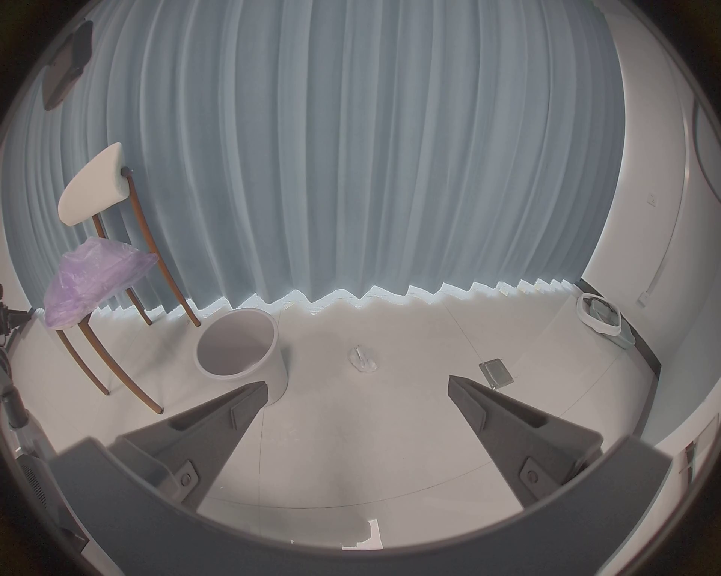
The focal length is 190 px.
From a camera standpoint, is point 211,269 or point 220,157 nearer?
point 220,157

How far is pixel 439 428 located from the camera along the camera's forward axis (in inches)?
17.50

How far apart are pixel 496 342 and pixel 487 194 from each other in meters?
0.601

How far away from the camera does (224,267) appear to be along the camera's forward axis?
26.31 inches

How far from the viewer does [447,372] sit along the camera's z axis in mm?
592

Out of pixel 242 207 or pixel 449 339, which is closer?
pixel 242 207

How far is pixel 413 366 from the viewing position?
617mm

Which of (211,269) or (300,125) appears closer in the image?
(300,125)

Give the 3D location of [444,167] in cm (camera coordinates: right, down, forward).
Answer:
(30.0, -42.6, 58.1)

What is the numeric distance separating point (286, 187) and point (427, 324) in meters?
0.752

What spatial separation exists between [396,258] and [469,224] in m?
0.355

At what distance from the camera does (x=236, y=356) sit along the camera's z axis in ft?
1.730

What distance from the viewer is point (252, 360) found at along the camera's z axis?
1.890ft

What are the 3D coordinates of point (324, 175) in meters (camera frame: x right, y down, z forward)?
(-0.114, -0.378, 0.585)

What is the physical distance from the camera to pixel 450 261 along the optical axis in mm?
835

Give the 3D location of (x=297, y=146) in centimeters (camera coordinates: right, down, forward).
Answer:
(-17.9, -41.4, 47.2)

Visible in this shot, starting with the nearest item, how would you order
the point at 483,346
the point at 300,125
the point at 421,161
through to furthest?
the point at 300,125 → the point at 421,161 → the point at 483,346

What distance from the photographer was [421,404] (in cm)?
50.9

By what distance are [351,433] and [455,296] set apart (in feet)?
2.569

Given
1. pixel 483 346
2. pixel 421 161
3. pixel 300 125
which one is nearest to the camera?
pixel 300 125

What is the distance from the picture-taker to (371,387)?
22.05 inches

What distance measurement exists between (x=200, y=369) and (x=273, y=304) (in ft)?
1.736

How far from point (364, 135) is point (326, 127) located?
121mm
